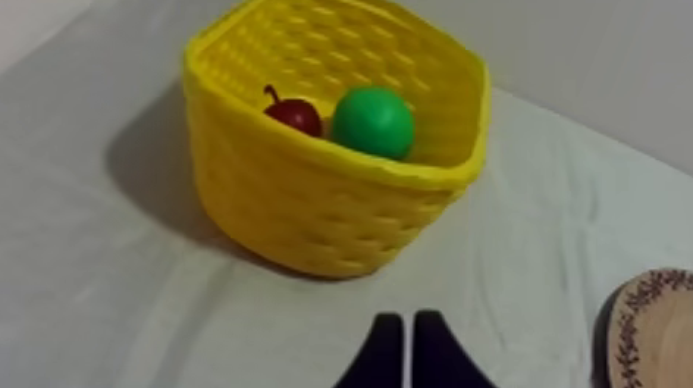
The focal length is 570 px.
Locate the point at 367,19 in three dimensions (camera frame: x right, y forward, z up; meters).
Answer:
(0.018, 0.494, 0.156)

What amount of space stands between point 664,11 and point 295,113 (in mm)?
464

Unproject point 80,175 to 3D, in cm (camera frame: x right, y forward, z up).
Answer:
(-20.0, 39.2, 1.3)

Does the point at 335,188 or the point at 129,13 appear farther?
the point at 129,13

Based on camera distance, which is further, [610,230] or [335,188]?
[610,230]

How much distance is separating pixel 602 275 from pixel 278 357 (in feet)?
0.99

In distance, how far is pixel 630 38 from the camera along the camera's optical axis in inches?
23.86

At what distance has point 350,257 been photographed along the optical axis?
369 millimetres

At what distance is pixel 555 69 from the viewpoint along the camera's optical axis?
656 millimetres

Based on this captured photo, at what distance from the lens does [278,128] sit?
11.91 inches

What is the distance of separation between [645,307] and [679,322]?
0.04 m

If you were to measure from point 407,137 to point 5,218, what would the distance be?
0.31 metres

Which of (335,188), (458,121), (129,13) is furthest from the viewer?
(129,13)

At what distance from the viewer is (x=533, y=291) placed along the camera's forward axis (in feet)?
1.41

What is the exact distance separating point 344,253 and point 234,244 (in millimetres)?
79

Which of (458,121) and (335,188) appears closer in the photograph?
(335,188)

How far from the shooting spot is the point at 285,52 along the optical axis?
19.56 inches

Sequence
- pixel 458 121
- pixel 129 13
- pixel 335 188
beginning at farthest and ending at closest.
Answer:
pixel 129 13 → pixel 458 121 → pixel 335 188

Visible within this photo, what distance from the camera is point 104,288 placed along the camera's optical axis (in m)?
0.33

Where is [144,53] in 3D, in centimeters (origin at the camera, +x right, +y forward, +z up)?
(-20.6, 53.7, 14.0)

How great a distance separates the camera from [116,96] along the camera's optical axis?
1.559ft

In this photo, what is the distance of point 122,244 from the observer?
358 mm

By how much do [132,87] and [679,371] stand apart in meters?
0.54
